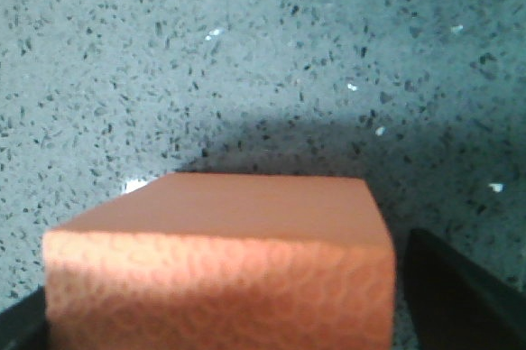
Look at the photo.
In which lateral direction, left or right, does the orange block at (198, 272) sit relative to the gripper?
From what I can see, left.

